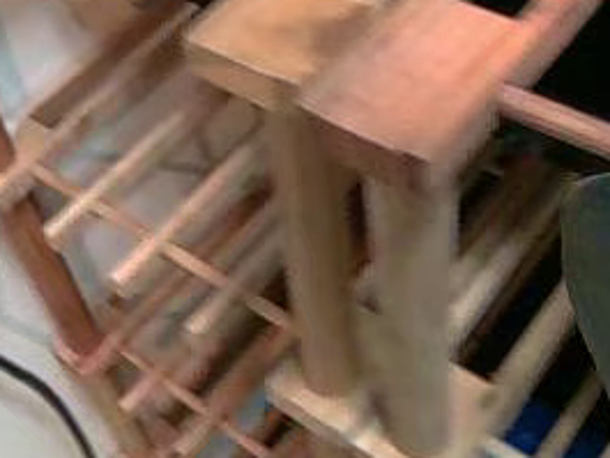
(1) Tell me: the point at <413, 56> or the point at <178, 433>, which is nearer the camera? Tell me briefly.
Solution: The point at <413, 56> is nearer.
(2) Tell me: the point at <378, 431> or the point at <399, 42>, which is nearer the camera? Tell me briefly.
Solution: The point at <399, 42> is nearer.
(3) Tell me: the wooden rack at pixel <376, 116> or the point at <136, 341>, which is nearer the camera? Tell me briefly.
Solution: The wooden rack at pixel <376, 116> is nearer.
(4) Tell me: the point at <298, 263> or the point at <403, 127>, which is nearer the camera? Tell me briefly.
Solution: The point at <403, 127> is nearer.
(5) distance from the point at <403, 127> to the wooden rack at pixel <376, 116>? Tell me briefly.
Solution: Around 0.008m.
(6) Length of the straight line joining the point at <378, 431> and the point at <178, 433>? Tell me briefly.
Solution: Roughly 0.390m in a straight line.
